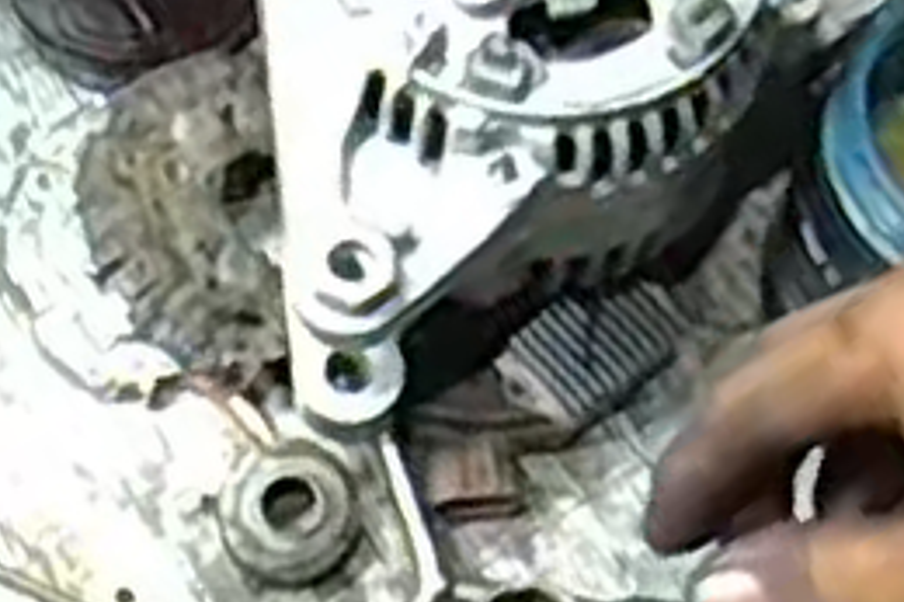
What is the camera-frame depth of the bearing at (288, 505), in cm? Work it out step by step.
Opposite edges: (292, 439), (292, 591)
Real size across the view ≈ 4.0 cm
Apparent size = 591 − 439 = 152 px
Focal length ≈ 2040 px
Depth = focal length × real size / apparent size = 2040 × 4.0 / 152 = 53.7 cm
